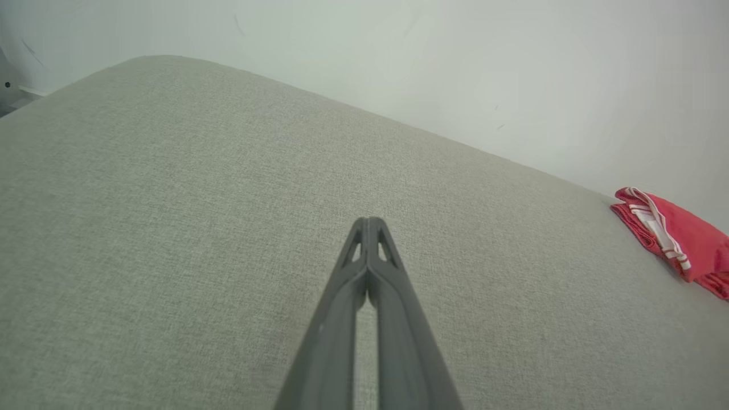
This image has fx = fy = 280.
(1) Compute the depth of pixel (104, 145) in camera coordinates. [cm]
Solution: 22.1 centimeters
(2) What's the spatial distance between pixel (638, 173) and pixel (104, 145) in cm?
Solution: 100.5 centimeters
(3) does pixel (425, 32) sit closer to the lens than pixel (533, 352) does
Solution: no
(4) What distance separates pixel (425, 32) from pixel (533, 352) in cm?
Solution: 51.1 centimeters
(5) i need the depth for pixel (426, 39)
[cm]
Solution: 50.5 centimeters
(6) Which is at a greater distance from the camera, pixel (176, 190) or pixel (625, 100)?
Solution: pixel (625, 100)
